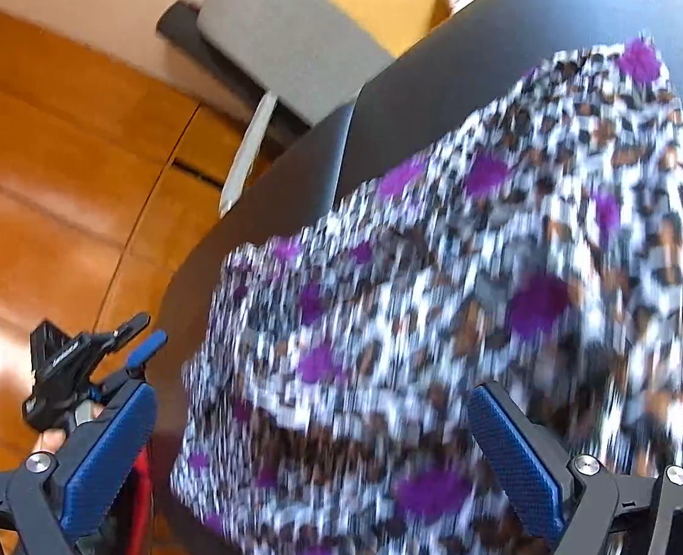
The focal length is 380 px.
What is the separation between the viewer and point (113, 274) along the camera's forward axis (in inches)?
41.55

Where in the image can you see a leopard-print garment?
[466,306]

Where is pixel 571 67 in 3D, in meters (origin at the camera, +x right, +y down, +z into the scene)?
(0.128, -0.111, 0.153)

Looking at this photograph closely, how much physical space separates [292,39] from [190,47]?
1.340 ft

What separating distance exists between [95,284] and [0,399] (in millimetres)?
499

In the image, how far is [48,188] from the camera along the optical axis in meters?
0.950

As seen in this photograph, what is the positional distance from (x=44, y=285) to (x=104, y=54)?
1.020m

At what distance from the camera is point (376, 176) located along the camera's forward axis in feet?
0.937

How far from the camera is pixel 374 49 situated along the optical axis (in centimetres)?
84.0

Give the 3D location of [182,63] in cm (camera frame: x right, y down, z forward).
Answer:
(-61.9, -84.9, 122.3)

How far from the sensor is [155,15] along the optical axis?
39.44 inches

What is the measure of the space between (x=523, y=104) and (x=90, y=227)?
1.262 m

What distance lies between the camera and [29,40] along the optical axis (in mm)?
919

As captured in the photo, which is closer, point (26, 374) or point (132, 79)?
point (26, 374)

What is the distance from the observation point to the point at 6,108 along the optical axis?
2.820 feet

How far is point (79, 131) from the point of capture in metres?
1.053

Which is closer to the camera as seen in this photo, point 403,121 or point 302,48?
point 403,121

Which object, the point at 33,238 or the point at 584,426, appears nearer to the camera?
the point at 584,426
